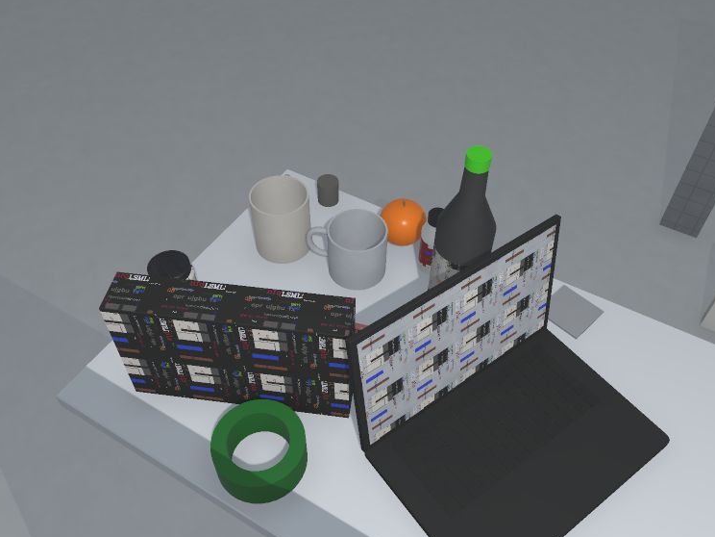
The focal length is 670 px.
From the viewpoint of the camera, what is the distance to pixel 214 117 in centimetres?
266.8

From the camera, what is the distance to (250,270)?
3.453 ft

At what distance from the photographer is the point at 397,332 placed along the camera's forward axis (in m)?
0.752

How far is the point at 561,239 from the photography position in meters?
2.240

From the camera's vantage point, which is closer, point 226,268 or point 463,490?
point 463,490

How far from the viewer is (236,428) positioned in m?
0.835

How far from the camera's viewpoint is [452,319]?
0.807m

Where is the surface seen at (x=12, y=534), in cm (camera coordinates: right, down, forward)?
(-81.1, 62.4, 158.8)

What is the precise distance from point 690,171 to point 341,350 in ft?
5.729

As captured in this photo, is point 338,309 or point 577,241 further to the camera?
point 577,241

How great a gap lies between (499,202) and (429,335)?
1.645m

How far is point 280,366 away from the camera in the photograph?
81.2 centimetres

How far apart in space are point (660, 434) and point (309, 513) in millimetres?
454

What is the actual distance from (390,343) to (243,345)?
174mm

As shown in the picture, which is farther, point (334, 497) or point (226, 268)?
point (226, 268)

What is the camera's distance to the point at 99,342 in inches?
76.83

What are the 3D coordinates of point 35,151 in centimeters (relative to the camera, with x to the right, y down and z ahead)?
(-120.9, -43.8, 252.0)
